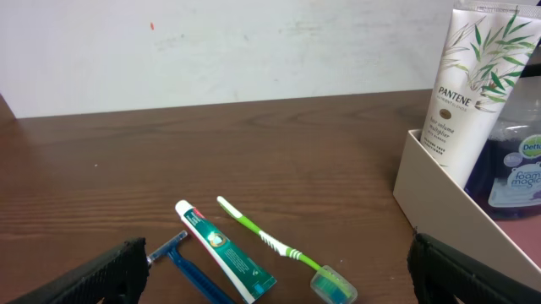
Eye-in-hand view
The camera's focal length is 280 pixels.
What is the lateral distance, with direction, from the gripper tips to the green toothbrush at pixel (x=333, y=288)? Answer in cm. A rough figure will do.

right 5

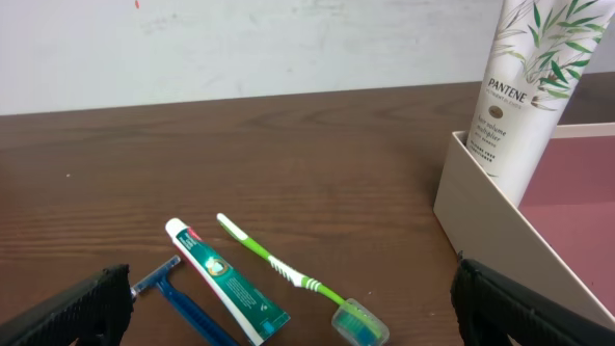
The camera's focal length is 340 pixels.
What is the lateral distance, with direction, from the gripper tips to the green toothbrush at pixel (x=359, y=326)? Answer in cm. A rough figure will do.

right 5

